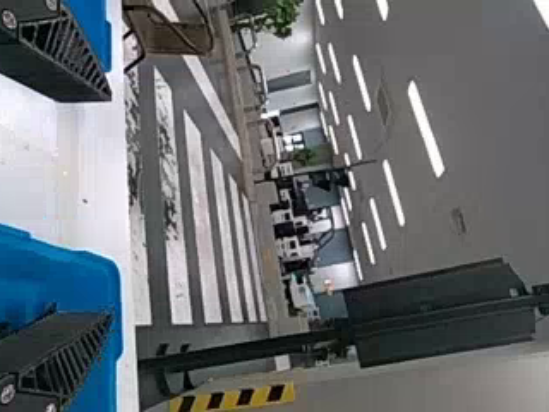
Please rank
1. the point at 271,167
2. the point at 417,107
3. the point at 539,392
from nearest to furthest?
1. the point at 539,392
2. the point at 417,107
3. the point at 271,167

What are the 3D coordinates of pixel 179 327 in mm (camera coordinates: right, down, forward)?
(-711, 900, 2723)

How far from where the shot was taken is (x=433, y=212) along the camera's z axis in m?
5.117

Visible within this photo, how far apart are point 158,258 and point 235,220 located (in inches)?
117.27

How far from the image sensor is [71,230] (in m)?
0.519

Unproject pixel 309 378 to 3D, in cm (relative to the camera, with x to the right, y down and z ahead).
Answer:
(21.5, 108.0, 234.9)

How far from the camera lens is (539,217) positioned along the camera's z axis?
2.883 metres

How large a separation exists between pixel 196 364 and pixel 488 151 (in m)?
3.095

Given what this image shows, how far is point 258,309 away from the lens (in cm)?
587.1

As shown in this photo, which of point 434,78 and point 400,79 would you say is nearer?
point 434,78

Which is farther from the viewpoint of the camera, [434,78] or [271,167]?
[271,167]

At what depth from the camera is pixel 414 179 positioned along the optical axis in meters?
5.588

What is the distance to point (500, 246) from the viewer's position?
11.616 feet

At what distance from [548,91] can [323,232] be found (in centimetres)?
601.8

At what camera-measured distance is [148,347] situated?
2193 millimetres

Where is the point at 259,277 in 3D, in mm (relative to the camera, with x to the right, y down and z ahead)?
(-279, 1297, 6791)

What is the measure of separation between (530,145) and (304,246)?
17.915 feet

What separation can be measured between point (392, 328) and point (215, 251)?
2.766m

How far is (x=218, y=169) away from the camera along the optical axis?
5.109 metres

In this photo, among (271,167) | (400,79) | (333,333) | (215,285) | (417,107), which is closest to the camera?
(333,333)

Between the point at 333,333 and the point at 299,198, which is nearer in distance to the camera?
the point at 333,333

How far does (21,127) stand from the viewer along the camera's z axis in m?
0.459

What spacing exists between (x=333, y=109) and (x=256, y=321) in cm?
425.6
